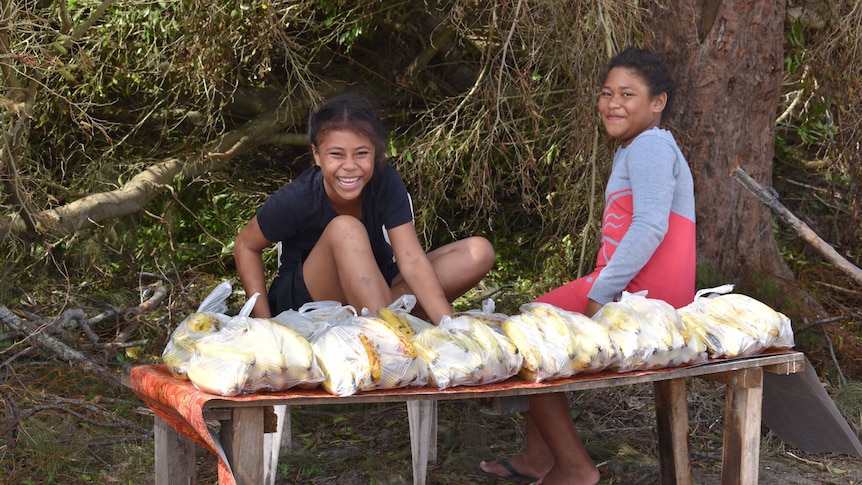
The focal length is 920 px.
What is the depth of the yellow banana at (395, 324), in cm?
236.4
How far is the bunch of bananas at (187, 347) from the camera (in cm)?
225.0
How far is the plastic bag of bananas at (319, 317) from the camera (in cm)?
250.8
